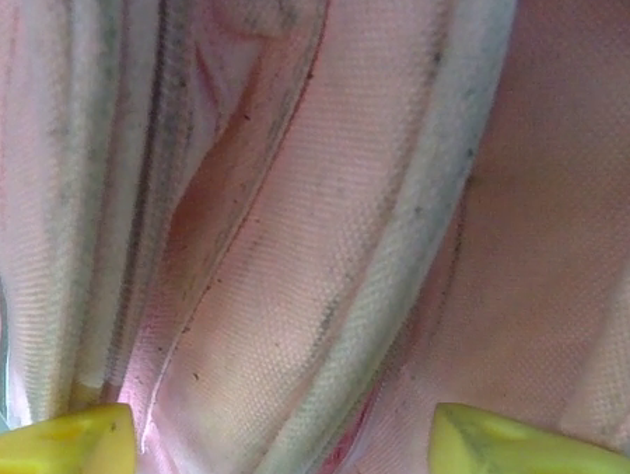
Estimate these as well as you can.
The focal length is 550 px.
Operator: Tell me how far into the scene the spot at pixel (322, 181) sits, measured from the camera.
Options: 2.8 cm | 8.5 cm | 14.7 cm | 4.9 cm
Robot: 8.5 cm
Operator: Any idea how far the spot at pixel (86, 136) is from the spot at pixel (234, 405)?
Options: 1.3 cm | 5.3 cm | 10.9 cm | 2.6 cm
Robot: 5.3 cm
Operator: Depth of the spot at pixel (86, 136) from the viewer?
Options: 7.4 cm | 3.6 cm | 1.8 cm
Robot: 7.4 cm
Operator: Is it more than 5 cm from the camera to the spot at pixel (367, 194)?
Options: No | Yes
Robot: Yes
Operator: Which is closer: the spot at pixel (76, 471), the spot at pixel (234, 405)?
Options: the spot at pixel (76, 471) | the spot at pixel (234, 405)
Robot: the spot at pixel (76, 471)
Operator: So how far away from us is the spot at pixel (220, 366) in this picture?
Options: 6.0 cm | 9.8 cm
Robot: 9.8 cm
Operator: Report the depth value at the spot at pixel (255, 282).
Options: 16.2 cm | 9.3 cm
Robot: 9.3 cm
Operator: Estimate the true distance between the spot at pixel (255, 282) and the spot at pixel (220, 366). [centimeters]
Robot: 1.8 cm
